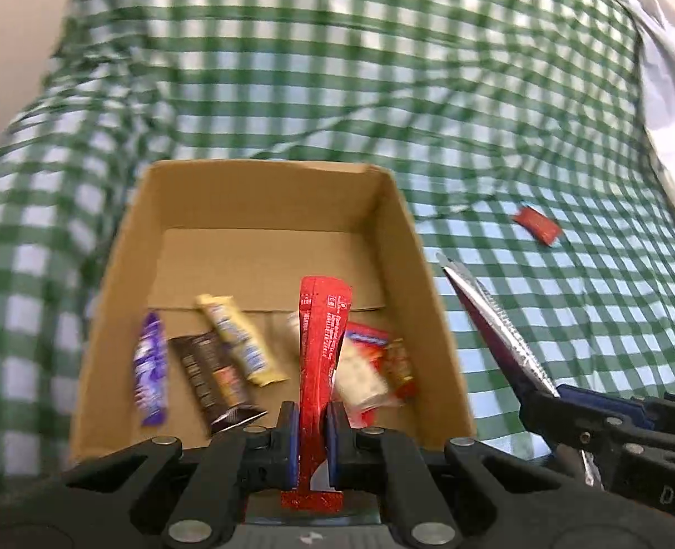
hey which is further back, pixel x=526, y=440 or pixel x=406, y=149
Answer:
pixel x=406, y=149
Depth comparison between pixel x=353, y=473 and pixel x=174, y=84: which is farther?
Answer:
pixel x=174, y=84
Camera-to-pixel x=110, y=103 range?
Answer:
492 mm
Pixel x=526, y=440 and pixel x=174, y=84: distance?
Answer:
696 mm
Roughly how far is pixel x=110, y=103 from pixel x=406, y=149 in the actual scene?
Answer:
461 mm
